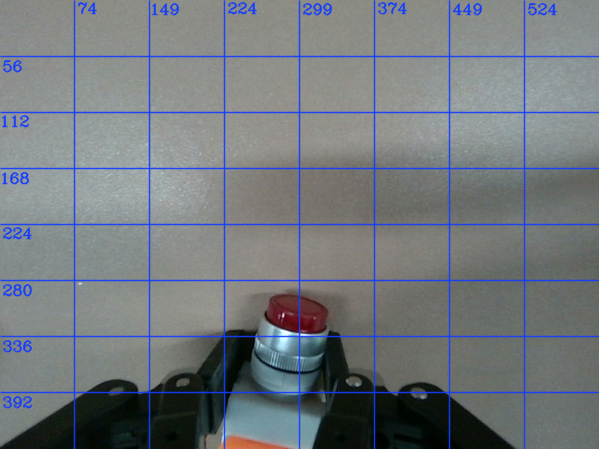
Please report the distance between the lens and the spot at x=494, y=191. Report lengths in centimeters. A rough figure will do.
roughly 15 cm
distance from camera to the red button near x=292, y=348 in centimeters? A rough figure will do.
roughly 13 cm
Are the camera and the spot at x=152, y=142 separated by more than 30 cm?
no
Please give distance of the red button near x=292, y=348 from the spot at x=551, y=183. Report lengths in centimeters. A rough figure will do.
roughly 13 cm
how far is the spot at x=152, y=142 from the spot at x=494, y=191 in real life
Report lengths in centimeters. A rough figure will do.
roughly 14 cm
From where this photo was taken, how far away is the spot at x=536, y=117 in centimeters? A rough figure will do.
roughly 15 cm
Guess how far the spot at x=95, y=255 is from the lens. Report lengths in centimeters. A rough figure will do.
roughly 15 cm
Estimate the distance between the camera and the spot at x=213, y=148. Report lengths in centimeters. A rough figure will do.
roughly 15 cm
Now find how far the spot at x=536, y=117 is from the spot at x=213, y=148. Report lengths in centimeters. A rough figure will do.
roughly 13 cm
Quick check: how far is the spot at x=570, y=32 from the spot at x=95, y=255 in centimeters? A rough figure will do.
roughly 21 cm
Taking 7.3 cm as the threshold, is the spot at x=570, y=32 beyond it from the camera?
yes
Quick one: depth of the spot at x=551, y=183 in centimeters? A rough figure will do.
roughly 15 cm
